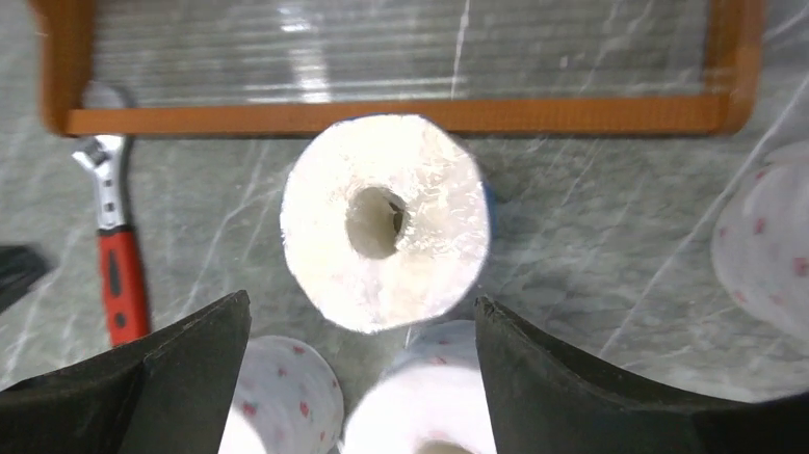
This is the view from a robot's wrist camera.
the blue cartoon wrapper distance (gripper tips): 8.5 cm.
